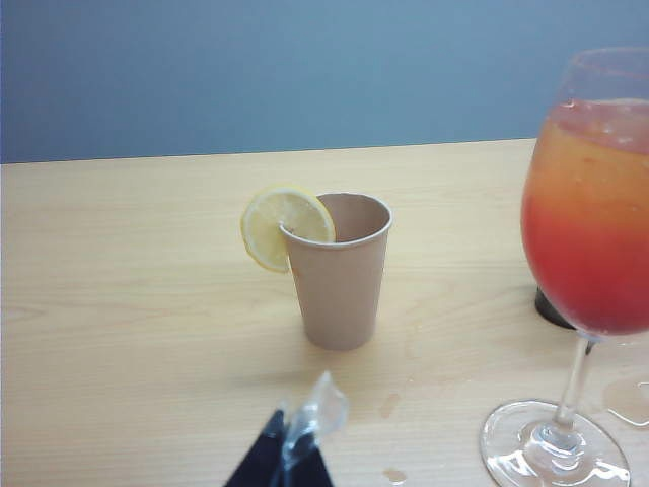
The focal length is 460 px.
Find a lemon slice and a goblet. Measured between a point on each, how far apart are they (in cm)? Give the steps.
Lemon slice: pixel (278, 226), depth ≈ 29.1 cm
Goblet: pixel (588, 234), depth ≈ 15.1 cm
Difference in the image plane ≈ 11.8 cm
Depth difference = 29.1 - 15.1 = 14.0 cm
Straight-line distance = sqrt(difference in the image plane^2 + depth difference^2) = sqrt(11.8^2 + 14.0^2) = 18.3 cm
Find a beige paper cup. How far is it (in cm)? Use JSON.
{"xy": [339, 273], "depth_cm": 28.1}
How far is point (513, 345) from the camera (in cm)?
32.3
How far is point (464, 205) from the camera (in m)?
0.520
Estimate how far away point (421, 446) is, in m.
0.257
